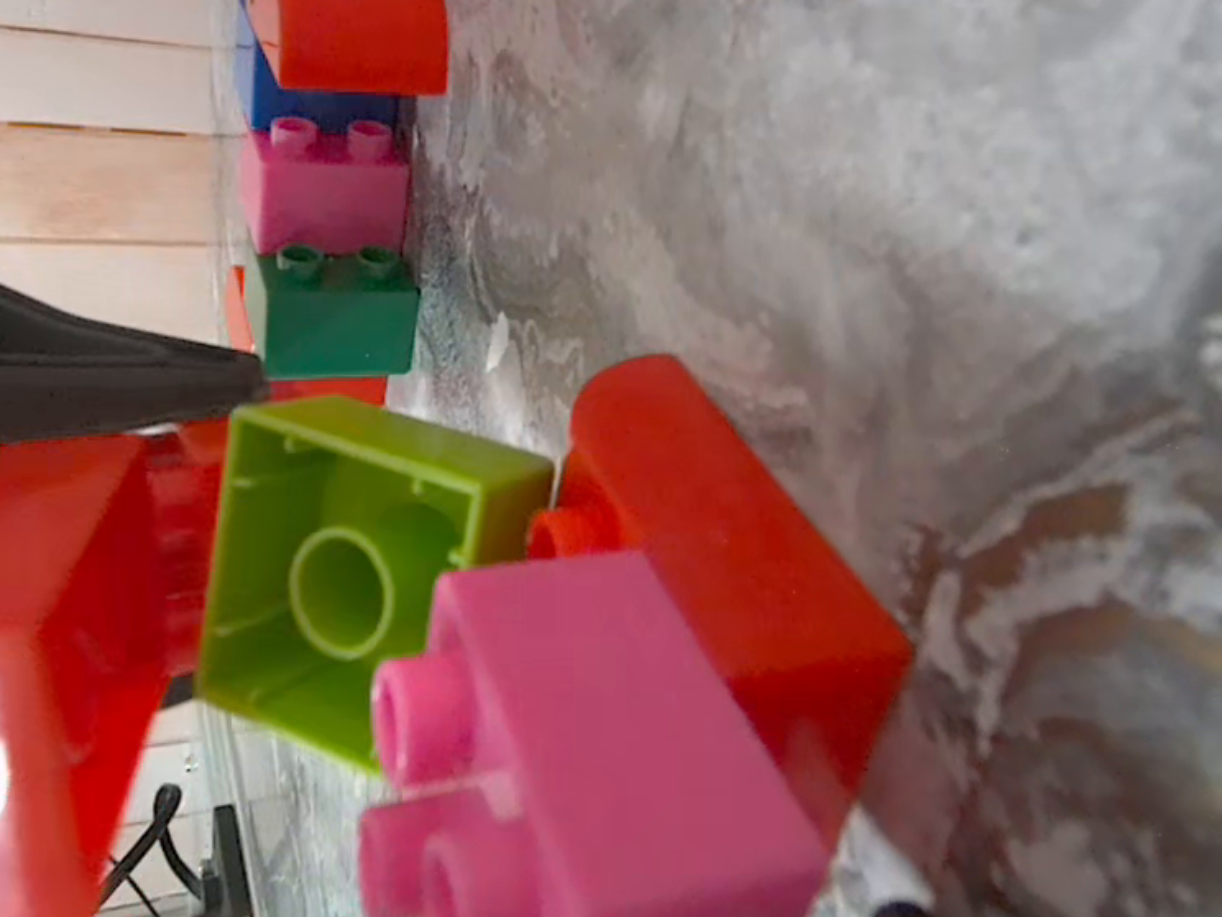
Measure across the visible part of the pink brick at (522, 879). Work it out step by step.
Real span ≈ 3.2 cm
Edge pixels: (367, 915), (804, 816)
Span in pixels = √((804 − 367)² + (915 − 816)²) = 448 px
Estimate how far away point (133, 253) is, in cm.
67.1
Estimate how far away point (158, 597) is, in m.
0.126
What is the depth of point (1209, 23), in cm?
6.8
